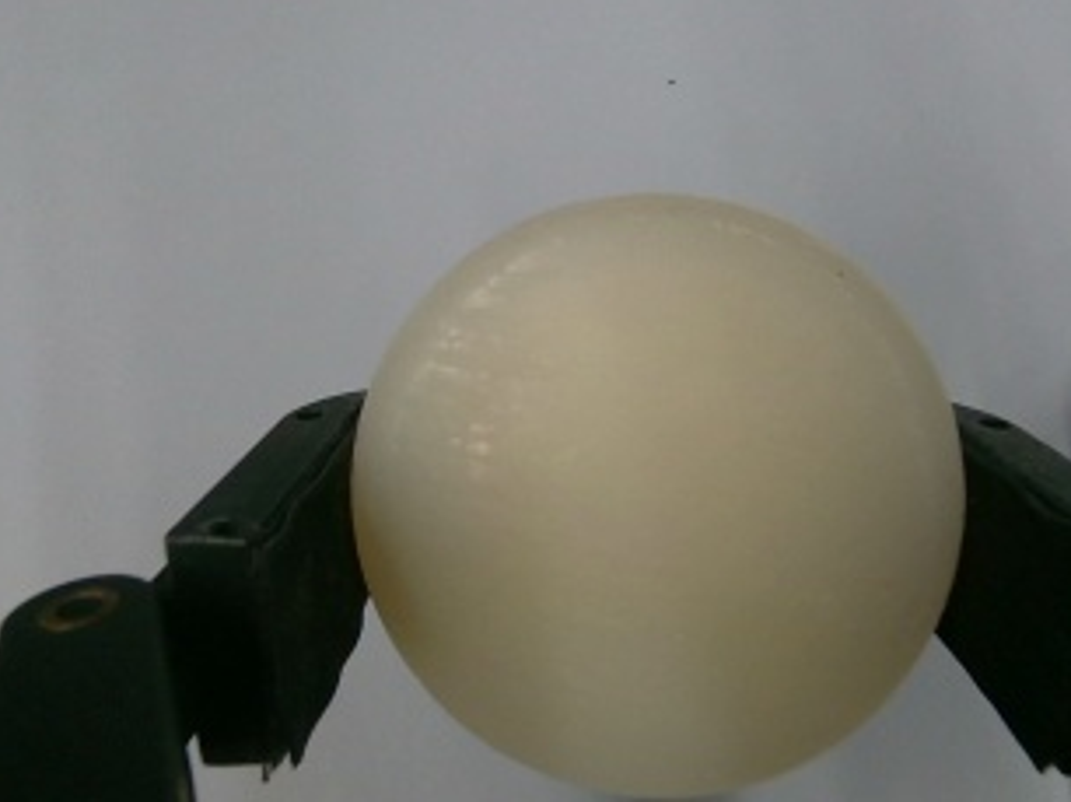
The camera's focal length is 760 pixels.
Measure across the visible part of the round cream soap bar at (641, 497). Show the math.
Real span: about 6.2 cm
Edge pixels: (355, 497), (960, 497)
Span in pixels = 960 - 355 = 605 px
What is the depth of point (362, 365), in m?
0.169
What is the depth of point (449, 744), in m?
0.155
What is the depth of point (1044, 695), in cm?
6.9
